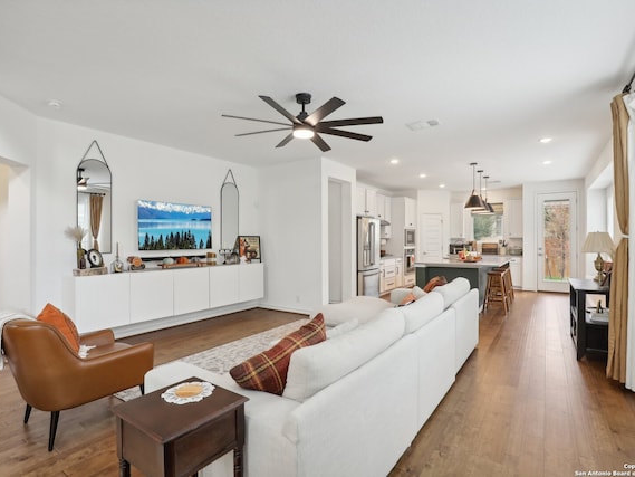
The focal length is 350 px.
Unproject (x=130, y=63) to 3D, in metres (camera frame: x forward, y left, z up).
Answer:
(2.76, 1.50, 1.40)

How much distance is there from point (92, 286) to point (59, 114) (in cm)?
197

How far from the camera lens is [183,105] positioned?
362cm

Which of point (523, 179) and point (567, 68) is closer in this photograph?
point (567, 68)

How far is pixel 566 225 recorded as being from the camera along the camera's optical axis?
8.11 m

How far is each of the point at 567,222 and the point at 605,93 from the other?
5709 millimetres

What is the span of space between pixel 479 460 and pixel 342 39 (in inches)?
112

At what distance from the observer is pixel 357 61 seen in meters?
2.77

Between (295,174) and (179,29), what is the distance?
3.85m

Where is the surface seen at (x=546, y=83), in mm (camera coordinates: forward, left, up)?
(3132, -2043, 1387)

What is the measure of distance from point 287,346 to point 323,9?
199cm

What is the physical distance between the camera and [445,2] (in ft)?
6.84

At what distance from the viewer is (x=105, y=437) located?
7.55 feet

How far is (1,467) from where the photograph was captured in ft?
6.55

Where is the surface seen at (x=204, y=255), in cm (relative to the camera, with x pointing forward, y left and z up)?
(570, 186, -28)

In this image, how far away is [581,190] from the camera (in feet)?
25.9

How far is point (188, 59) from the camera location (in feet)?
8.93

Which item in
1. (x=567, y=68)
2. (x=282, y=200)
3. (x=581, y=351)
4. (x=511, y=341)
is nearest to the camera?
(x=567, y=68)

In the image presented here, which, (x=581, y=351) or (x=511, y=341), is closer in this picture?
(x=581, y=351)

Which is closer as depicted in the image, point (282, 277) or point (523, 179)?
point (282, 277)

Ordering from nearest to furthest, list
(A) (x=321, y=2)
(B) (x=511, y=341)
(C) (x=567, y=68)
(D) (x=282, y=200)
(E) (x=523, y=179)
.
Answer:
(A) (x=321, y=2) < (C) (x=567, y=68) < (B) (x=511, y=341) < (D) (x=282, y=200) < (E) (x=523, y=179)

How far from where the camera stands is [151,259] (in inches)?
197

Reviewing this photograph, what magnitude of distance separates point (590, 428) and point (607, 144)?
4.45 meters
